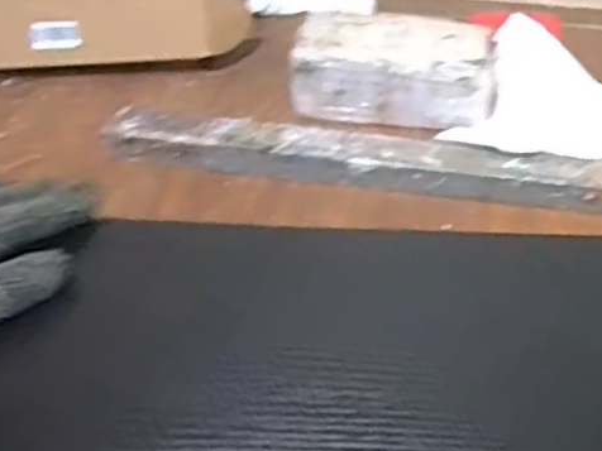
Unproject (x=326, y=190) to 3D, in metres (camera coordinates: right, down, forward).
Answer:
(0.034, -0.041, 0.868)

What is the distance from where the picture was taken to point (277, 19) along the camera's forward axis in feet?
4.018

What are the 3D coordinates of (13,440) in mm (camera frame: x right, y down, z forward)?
(-132, 105, 420)

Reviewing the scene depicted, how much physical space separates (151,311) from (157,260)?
2.8 cm

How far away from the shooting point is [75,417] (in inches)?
17.23

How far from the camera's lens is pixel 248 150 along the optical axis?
87.0 centimetres

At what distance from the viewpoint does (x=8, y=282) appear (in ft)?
1.299

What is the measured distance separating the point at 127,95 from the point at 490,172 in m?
0.533

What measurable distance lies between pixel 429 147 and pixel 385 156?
0.050m

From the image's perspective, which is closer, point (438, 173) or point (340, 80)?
point (438, 173)

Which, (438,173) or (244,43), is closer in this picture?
(438,173)

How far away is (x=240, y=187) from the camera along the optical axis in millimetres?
885

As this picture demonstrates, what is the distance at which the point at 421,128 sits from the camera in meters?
0.949

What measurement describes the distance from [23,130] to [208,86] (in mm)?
248

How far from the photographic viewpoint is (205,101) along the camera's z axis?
111.4 centimetres

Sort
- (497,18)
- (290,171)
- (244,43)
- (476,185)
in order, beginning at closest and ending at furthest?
1. (476,185)
2. (290,171)
3. (497,18)
4. (244,43)

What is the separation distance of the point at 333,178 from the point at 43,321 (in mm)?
486

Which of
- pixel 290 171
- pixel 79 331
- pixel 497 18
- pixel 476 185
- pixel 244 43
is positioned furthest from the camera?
pixel 244 43

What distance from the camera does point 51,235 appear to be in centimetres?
44.7

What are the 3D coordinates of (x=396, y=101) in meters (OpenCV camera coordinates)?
(0.119, -0.153, 0.915)

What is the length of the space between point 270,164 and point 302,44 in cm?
16.9

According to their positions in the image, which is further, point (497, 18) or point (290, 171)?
point (497, 18)

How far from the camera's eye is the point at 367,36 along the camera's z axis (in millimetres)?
921
